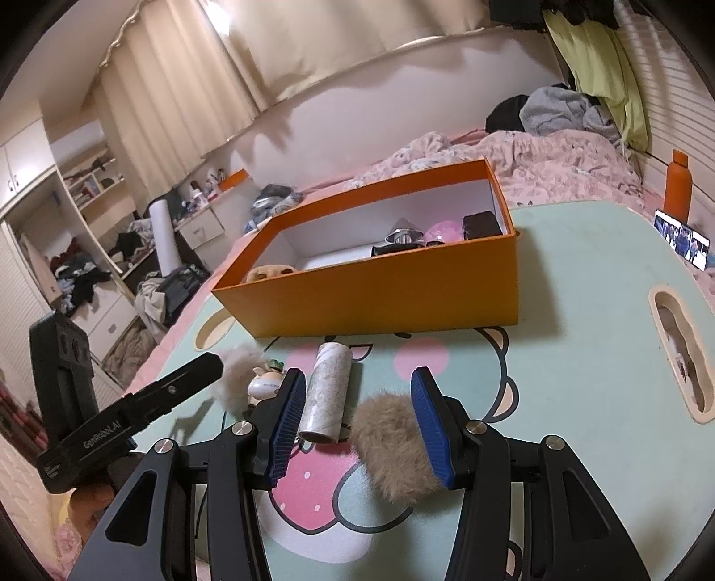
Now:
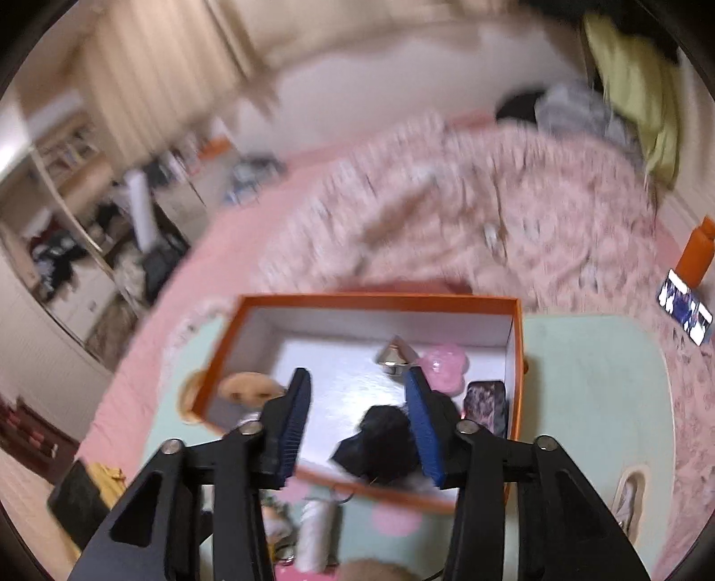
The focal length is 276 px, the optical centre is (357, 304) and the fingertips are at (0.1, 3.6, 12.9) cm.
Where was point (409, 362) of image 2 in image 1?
[413, 229]
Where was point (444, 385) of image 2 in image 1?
[447, 242]
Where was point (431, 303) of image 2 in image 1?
[423, 179]
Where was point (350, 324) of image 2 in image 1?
[361, 223]
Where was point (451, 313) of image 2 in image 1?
[441, 186]
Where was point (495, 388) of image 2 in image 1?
[485, 215]
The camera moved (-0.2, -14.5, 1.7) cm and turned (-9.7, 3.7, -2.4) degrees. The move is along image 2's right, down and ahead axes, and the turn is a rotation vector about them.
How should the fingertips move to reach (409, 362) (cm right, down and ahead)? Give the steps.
In image 1: (413, 229)
Lens distortion: small
Without the rotation = (413, 229) rotated by (9.7, -3.7, 2.4) degrees = (402, 179)
Shift in y = 179 - 362 = -183 px
Pixels from centre = 179 - 304 = -125 px
Depth = (focal length · move down - pixels from centre · move ahead) / shift = (276 · (-14.5) - (-125) · 1.7) / (-183) = (-4002 - (-212.5)) / (-183) = -3789.5 / (-183) = 20.7 cm
Right of the camera ≈ 4.0 cm
Down from the camera ≈ 4.5 cm
Offset = (right, down, depth) - fingertips = (4.0, 4.5, 20.7) - (0.1, 3.6, 12.9) = (3.9, 0.9, 7.8) cm
Would the fingertips close on that exact spot? no
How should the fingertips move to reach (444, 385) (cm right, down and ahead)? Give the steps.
In image 1: (447, 242)
Lens distortion: small
Without the rotation = (447, 242) rotated by (9.7, -3.7, 2.4) degrees = (435, 196)
Shift in y = 196 - 385 = -189 px
Pixels from centre = 196 - 304 = -108 px
Depth = (focal length · move down - pixels from centre · move ahead) / shift = (276 · (-14.5) - (-108) · 1.7) / (-189) = (-4002 - (-183.6)) / (-189) = -3818.4 / (-189) = 20.2 cm
Right of the camera ≈ 6.9 cm
Down from the camera ≈ 6.4 cm
Offset = (right, down, depth) - fingertips = (6.9, 6.4, 20.2) - (0.1, 3.6, 12.9) = (6.8, 2.8, 7.3) cm
Would the fingertips close on that exact spot? no
